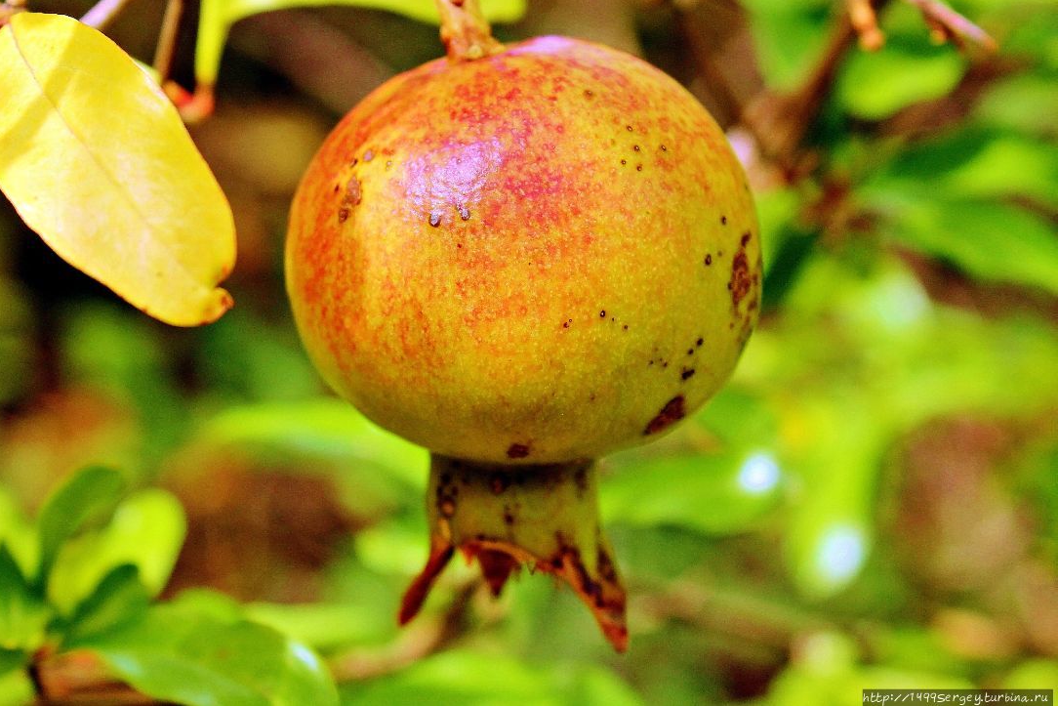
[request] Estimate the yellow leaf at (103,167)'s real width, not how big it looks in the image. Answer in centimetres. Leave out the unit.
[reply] 2.3
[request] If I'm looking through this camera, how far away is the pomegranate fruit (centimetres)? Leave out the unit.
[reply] 20.0
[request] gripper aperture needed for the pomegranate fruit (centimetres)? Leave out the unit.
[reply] 6.3
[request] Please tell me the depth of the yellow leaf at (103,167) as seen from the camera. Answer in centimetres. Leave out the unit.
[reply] 19.4
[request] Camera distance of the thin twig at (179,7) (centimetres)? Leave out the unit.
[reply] 24.8
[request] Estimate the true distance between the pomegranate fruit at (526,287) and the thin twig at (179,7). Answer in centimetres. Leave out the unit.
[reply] 8.4
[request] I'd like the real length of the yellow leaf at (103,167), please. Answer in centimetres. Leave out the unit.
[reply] 4.5
